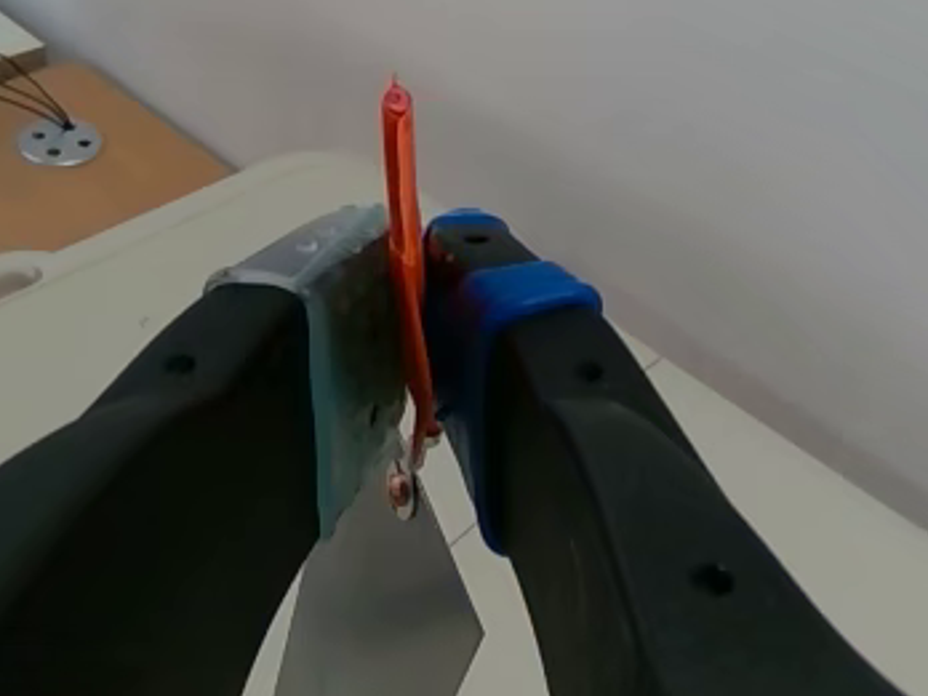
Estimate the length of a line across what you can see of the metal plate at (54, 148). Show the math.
Actual size ~ 7.1 cm
Edges: (20, 144), (100, 144)
Size in pixels = 100 - 20 = 80 px
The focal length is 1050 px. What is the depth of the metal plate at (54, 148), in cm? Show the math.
Depth = focal length * actual size / size in pixels = 1050 * 7.1 / 80 = 93.2 cm
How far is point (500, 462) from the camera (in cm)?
10.4
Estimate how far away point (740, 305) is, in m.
0.721
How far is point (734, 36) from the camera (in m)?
0.643
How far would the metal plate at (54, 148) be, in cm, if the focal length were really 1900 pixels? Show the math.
Depth = focal length * actual size / size in pixels = 1900 * 7.1 / 80 = 168.6 cm
